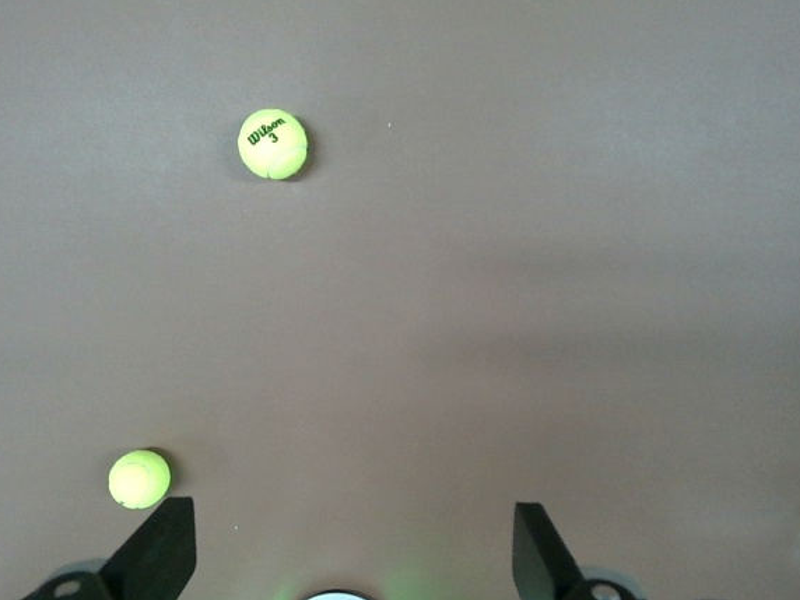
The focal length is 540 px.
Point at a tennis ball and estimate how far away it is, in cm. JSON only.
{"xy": [270, 136], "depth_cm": 52.5}
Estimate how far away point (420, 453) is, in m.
0.679
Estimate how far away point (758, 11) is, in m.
0.563
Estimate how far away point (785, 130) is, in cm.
59.4
